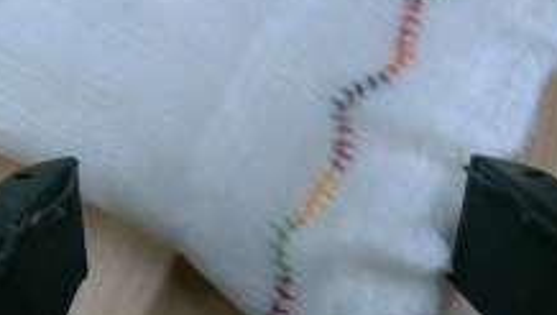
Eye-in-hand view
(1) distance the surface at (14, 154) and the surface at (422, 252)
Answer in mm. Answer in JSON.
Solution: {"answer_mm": 87}
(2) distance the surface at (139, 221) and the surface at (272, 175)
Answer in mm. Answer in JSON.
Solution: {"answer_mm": 31}
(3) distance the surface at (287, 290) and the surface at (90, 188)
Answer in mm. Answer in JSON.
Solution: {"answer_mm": 47}
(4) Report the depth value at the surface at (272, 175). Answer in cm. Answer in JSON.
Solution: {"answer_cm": 10.7}
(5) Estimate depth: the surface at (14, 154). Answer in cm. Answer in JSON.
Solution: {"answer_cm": 11.8}
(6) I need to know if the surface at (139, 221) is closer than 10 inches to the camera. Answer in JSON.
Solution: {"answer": true}
